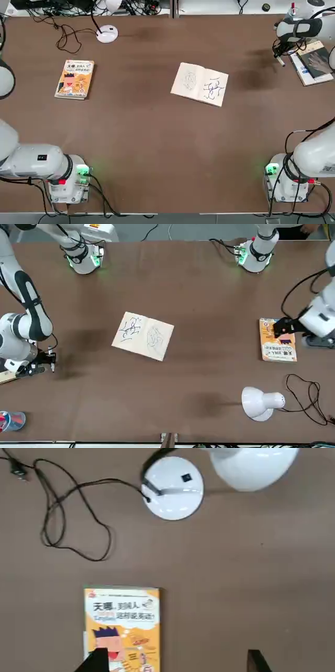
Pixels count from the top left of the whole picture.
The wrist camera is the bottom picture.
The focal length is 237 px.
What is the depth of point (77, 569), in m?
0.584
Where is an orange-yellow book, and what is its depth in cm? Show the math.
Location: (122, 634)
Opposite edges: (84, 635), (160, 635)
Size in pixels = 160 - 84 = 76 px
True size ~ 18.5 cm
Distance from the camera = focal length * true size / size in pixels = 237 * 18.5 / 76 = 57.7 cm
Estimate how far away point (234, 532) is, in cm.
55.9
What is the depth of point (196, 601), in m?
0.582
